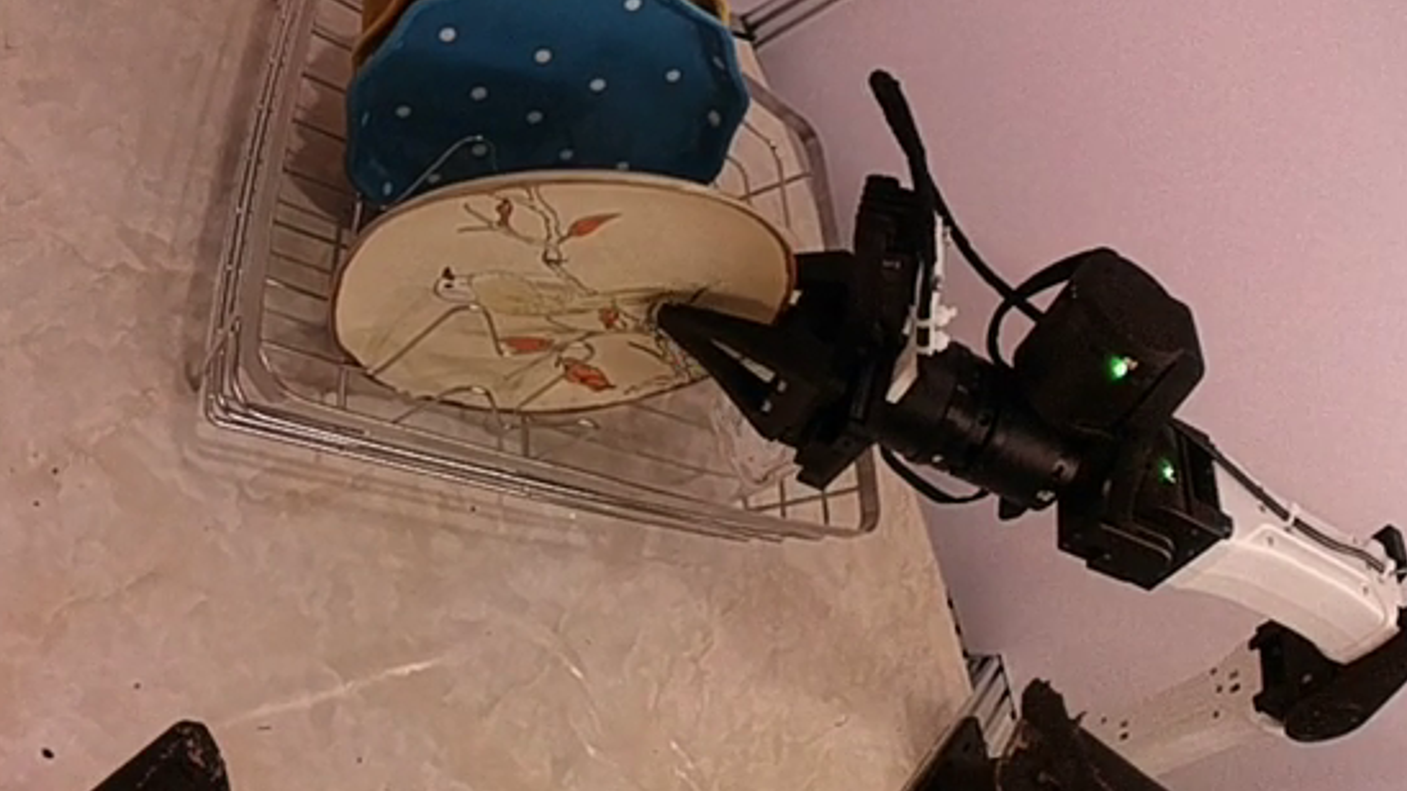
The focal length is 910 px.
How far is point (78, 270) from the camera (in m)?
0.341
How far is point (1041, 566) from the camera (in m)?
0.830
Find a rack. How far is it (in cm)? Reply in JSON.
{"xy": [676, 463], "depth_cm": 58.3}
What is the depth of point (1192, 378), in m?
0.329
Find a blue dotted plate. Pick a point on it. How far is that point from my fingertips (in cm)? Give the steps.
Where the fingertips would meet: at (612, 774), depth ≈ 9.4 cm
Blue dotted plate: at (537, 65), depth ≈ 40.8 cm
Ahead = object depth - fingertip depth = 40.8 - 9.4 = 31.4 cm
Right of the fingertips ≈ -3.0 cm
Down from the fingertips ≈ -17.1 cm
Straight-line distance = √(ahead² + right² + down²) = √(31.4² + (-3.0)² + (-17.1)²) = 35.9 cm
